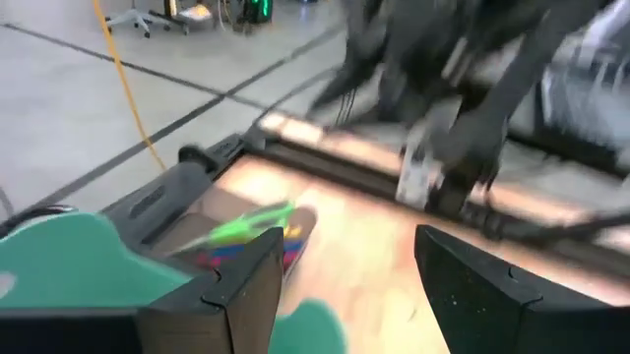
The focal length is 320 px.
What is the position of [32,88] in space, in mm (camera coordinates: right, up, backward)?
(-2069, 676, -2295)

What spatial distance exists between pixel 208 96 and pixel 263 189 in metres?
2.33

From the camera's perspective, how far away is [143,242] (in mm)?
364

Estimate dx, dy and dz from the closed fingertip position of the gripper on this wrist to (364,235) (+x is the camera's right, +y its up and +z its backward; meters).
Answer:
(0.059, -0.062, -0.362)

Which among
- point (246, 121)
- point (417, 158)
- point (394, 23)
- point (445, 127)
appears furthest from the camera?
point (246, 121)

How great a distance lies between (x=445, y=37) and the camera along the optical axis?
20.1 centimetres

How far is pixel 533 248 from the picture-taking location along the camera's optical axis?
49.8cm

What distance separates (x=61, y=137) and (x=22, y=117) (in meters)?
0.37

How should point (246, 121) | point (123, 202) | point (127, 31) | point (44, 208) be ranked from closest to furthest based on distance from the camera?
point (123, 202) < point (44, 208) < point (246, 121) < point (127, 31)

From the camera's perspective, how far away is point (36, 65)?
8.442ft

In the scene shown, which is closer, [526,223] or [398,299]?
[398,299]

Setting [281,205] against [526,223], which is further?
[526,223]

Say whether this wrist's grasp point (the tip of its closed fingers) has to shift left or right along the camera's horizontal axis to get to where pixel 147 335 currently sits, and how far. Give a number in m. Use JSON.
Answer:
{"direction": "left", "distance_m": 0.030}

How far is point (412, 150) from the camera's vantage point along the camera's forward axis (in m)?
0.64

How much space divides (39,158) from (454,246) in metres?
2.29

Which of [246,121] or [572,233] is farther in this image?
[246,121]

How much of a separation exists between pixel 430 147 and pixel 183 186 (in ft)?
1.02

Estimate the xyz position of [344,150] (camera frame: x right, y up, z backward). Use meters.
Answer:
(0.052, 0.059, -0.626)

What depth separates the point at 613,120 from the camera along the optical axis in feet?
2.52

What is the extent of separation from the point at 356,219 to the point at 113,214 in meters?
0.32

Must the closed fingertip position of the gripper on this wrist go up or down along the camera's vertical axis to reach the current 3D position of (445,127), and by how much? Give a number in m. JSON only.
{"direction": "up", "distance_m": 0.062}

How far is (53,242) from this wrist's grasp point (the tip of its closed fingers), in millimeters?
281

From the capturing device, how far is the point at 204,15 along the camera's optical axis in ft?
12.24

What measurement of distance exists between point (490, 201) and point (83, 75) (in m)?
3.10

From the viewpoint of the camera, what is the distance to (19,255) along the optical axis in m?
0.25

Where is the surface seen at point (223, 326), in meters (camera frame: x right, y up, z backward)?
(-0.017, -0.027, -0.058)

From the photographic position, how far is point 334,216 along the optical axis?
0.49 meters
